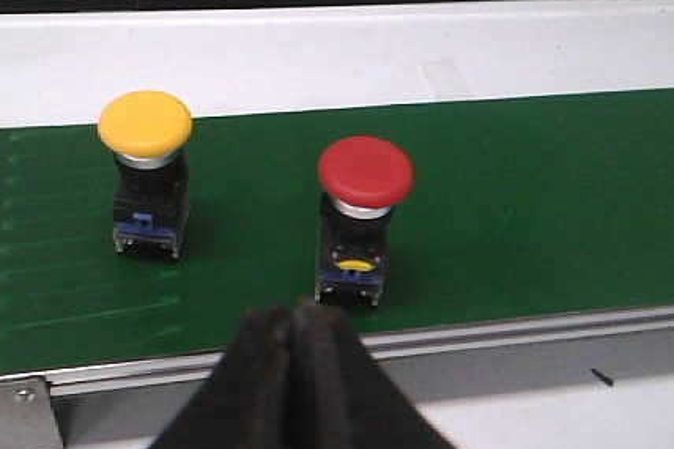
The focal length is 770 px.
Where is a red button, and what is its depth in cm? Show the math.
Position in the image: (364, 170)
Edge pixels: (320, 171), (413, 171)
Size in pixels = 413 - 320 = 93 px
Physical size ≈ 3.7 cm
Depth = focal length · physical size / size in pixels = 770 · 3.7 / 93 = 30.6 cm
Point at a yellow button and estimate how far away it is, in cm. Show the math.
Position in the image: (144, 123)
Edge pixels: (98, 123), (191, 123)
Size in pixels = 191 - 98 = 93 px
Physical size ≈ 3.7 cm
Depth = focal length · physical size / size in pixels = 770 · 3.7 / 93 = 30.6 cm
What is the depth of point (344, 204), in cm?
30.6
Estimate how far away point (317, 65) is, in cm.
57.7
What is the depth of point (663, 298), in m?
0.364
